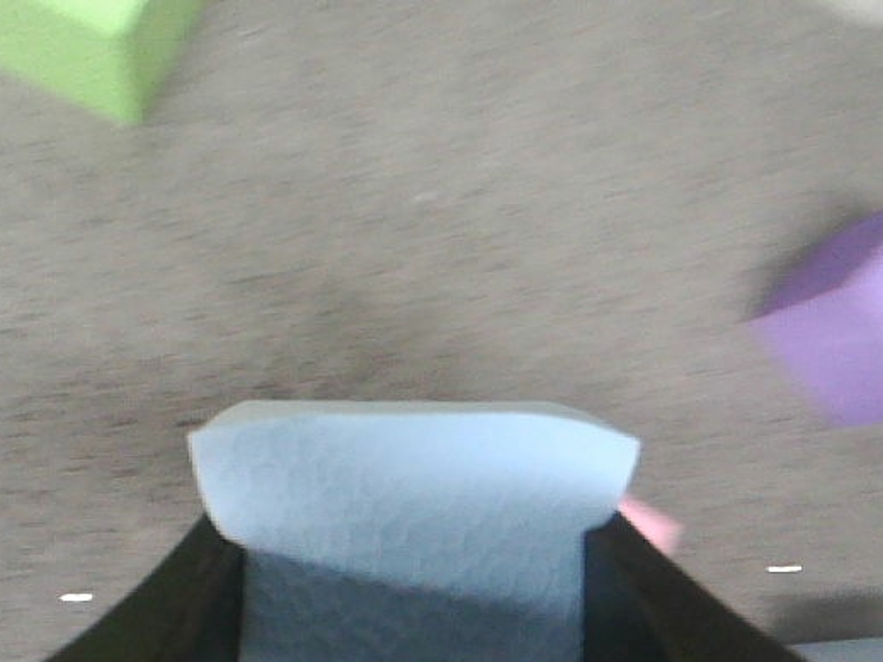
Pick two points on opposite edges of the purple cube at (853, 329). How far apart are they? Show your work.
Actual size ≈ 7.9 cm
Edge pixels: (853, 227), (853, 424)
Size in the image = 424 − 227 = 197 px
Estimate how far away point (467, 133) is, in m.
0.331
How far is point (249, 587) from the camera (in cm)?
10.5
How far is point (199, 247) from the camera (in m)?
0.300
